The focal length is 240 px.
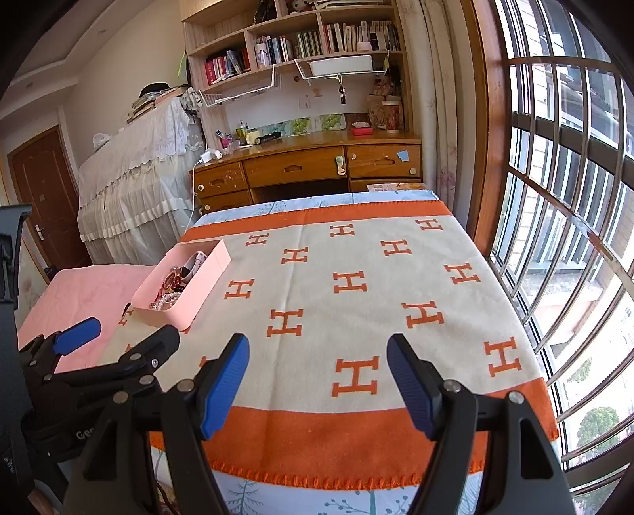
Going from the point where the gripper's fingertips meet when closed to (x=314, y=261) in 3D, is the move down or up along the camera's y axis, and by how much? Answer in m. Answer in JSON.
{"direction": "up", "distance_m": 0.056}

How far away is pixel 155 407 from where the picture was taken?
0.216 ft

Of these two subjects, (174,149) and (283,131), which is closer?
(174,149)

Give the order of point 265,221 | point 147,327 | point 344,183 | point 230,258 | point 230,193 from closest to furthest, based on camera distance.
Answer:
point 147,327
point 230,258
point 265,221
point 344,183
point 230,193

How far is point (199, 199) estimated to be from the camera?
1306mm

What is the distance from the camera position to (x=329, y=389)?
22.8cm

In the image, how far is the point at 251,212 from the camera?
61.8 cm

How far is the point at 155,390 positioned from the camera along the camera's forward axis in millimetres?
77

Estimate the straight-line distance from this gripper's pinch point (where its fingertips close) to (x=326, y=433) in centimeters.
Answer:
12.9

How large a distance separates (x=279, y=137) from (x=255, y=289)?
1384mm

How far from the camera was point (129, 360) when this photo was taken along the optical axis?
89 millimetres

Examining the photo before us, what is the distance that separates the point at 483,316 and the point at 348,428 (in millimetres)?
213

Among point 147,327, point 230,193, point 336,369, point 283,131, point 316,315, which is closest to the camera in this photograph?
point 336,369

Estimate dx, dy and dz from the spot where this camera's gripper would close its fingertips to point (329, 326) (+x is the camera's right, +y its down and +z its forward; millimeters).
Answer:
(12, 29, 163)

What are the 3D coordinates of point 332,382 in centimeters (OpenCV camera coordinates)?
(1.5, 11.3, 23.4)

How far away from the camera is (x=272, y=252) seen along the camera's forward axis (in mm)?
443

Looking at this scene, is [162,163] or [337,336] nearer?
[337,336]

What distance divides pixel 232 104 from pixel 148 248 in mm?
1150

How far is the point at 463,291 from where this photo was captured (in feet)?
0.966

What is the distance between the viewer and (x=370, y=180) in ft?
3.357

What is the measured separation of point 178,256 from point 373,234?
394 millimetres

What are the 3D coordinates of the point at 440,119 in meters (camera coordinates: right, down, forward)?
(0.502, -0.634, 0.757)

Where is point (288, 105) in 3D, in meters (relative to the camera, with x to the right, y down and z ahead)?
(-0.192, -1.076, 1.286)

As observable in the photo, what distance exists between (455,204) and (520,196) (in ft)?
1.108

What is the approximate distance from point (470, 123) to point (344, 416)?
3.214 feet

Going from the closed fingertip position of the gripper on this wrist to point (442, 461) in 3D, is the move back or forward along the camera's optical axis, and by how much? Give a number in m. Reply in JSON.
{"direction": "back", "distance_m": 0.086}

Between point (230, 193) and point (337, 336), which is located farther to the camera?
point (230, 193)
